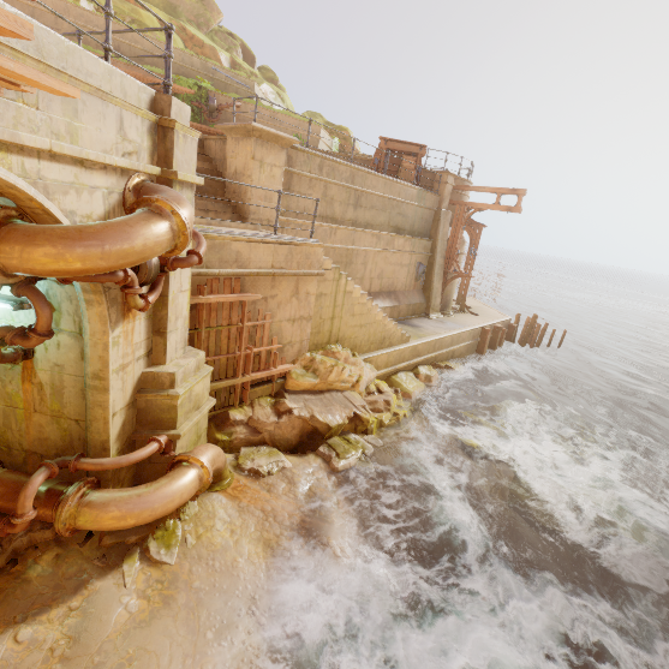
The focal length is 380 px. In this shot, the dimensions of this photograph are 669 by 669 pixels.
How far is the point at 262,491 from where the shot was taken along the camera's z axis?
764cm

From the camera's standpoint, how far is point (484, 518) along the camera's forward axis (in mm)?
8670

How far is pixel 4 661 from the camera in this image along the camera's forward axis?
4513 mm

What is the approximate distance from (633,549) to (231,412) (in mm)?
9423

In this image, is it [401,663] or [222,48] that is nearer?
[401,663]

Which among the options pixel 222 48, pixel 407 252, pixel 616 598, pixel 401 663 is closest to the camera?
pixel 401 663

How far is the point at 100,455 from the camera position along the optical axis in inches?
222

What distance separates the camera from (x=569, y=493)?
993 centimetres

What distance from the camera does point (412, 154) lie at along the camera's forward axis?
712 inches

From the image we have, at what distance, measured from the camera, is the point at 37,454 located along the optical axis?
5.91 meters

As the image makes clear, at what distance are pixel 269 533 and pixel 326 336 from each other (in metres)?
5.20

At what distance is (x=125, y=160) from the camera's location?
470cm

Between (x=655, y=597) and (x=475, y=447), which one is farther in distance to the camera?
(x=475, y=447)

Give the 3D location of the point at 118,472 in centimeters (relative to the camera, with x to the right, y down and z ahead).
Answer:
(-325, 208, 603)

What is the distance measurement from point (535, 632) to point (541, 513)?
299 cm

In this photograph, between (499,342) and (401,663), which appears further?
(499,342)

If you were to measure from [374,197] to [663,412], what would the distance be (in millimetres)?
17361

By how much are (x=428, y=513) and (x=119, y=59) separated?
753 inches

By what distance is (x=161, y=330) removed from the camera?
6224 millimetres

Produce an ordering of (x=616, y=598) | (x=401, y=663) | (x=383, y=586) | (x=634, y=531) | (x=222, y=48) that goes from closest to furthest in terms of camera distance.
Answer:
(x=401, y=663) < (x=383, y=586) < (x=616, y=598) < (x=634, y=531) < (x=222, y=48)

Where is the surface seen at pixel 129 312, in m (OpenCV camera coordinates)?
(-2.86, -0.31, 5.52)

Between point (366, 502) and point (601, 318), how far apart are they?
1900 inches

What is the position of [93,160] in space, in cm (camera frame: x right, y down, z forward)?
(-259, -189, 423)
